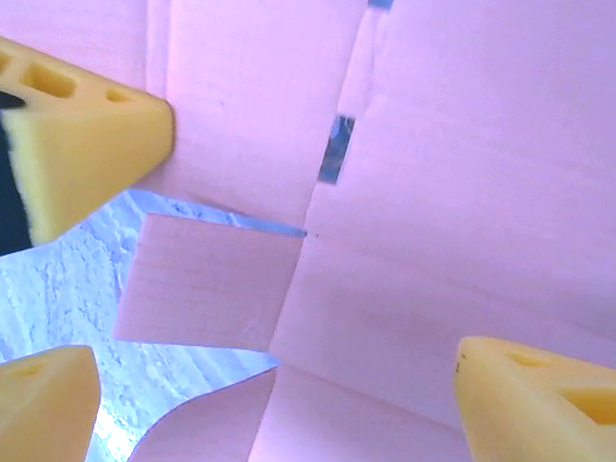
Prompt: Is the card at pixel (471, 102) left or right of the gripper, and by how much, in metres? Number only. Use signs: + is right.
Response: +0.040

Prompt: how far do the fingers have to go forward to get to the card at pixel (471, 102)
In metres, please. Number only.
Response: 0.026

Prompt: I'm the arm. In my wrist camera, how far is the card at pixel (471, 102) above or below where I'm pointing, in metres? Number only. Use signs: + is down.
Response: -0.044

